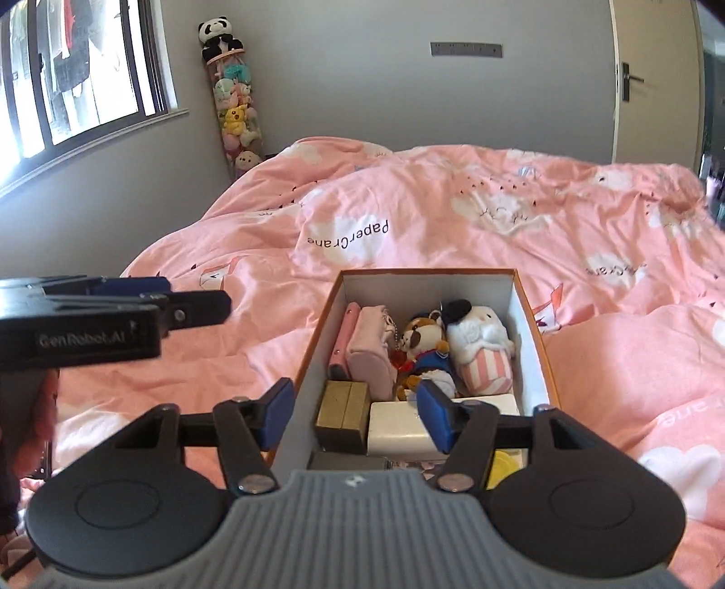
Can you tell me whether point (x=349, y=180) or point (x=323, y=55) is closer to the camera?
point (x=349, y=180)
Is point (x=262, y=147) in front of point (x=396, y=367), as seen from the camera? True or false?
false
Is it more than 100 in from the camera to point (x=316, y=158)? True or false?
false
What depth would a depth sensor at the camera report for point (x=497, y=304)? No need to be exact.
16 in
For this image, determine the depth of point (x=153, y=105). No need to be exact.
60 in
